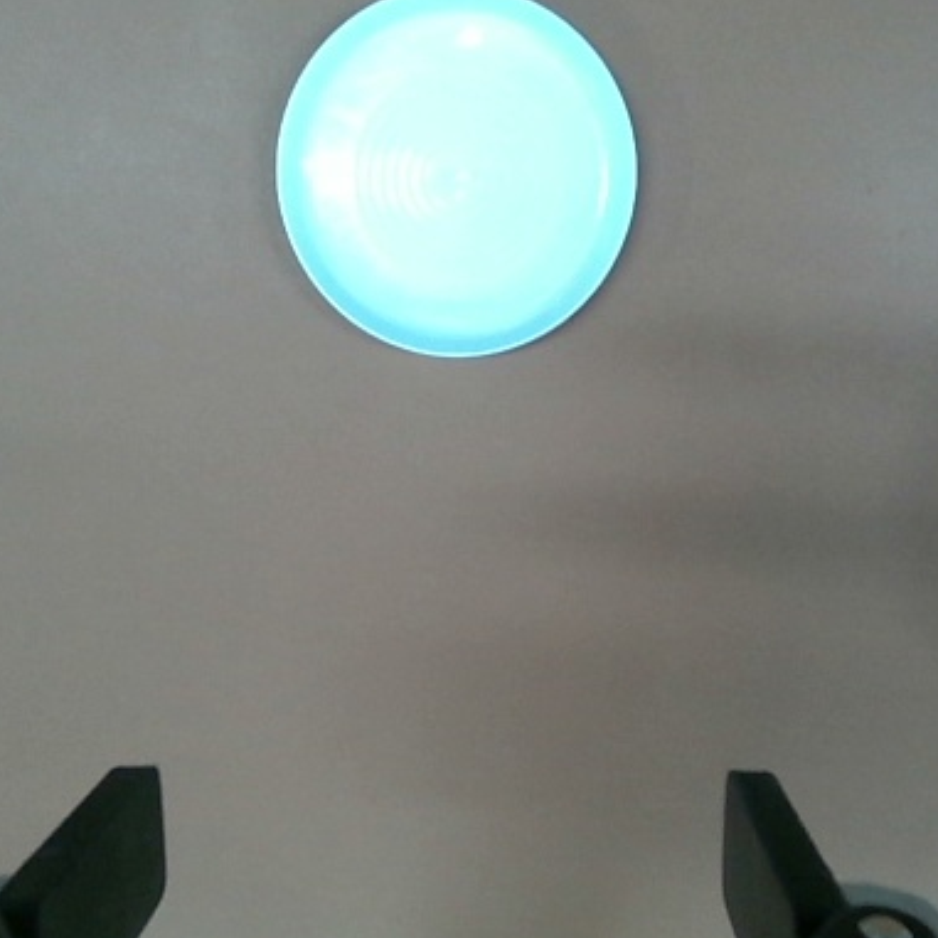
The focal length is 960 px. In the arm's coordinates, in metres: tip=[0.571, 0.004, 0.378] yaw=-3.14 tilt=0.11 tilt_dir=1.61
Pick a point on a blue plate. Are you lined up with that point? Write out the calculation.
Blue plate: pixel (459, 146)
Going straight down, the gripper lands at: (481, 444)
Gap right in the picture ≈ -0.008 m
Gap up in the picture ≈ 0.159 m
Picture right, in the arm's axes = (cos(yaw), sin(yaw)) = (cos(-3.14), sin(-3.14)) = (-1.000, -0.002)
Picture up, in the arm's axes = (-sin(yaw), cos(yaw)) = (0.002, -1.000)
Move = gap right × picture right + gap up × picture up = -0.008 × (-1.000, -0.002) + 0.159 × (0.002, -1.000) = (0.008, -0.159) m
New position = tip + move = (0.571, 0.004) + (0.008, -0.159) = (0.579, -0.155) m
Length of the move = √(0.008² + (-0.159)²) = 0.159 m
Lined up (within 0.02 m)? 0.159 ≥ 0.02, so no
